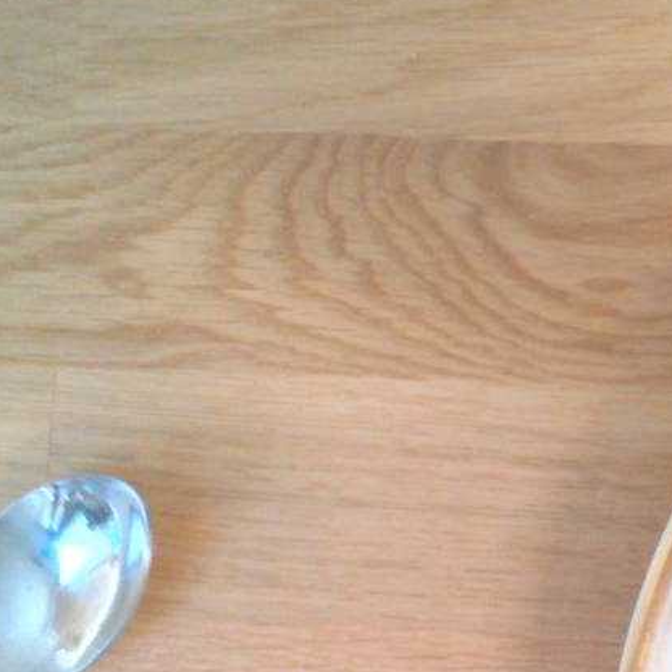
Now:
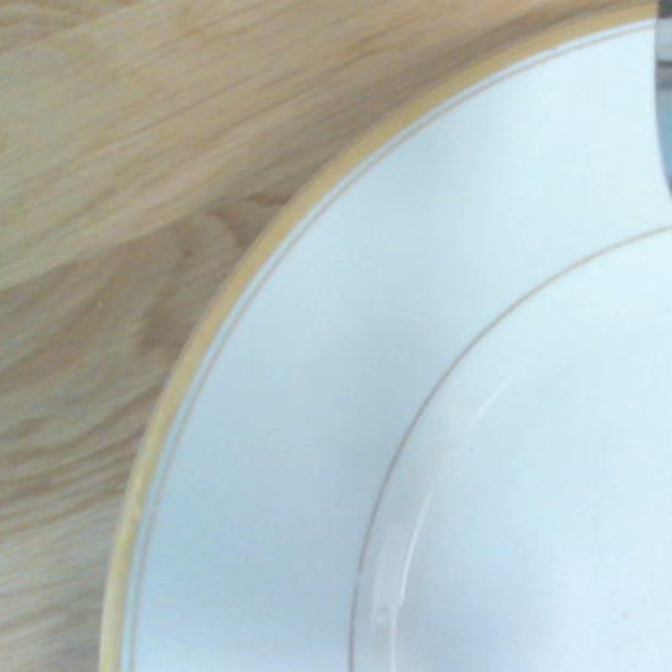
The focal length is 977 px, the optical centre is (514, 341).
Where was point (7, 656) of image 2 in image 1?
[514, 488]
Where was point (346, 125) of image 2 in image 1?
out of view
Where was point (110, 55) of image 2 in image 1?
out of view
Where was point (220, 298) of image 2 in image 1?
out of view
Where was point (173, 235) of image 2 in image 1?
out of view
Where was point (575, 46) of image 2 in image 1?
out of view
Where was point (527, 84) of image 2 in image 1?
out of view
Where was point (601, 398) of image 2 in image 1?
out of view
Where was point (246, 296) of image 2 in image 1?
out of view
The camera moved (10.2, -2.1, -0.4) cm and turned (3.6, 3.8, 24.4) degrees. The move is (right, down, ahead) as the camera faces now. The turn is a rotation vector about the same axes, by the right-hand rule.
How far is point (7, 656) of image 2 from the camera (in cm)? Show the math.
Same point in image 1: (514, 488)
Lens distortion: small
Without the rotation = (514, 488) rotated by (-3.6, -3.8, -24.4) degrees = (525, 550)
Shift in x = 525 − 7 = 518 px
Pixels from centre = 525 − 514 = 11 px
Depth = (focal length × move right − pixels from centre × move ahead) ÷ shift = (977 × 10.2 − 11 × (-0.4)) ÷ 518 = (9965.4 − (-4.4)) ÷ 518 = 9969.8 ÷ 518 = 19.2 cm
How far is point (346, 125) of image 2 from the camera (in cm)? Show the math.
Same point in image 1: out of view, so can't triangulate
Depth ≈ 21.0 cm
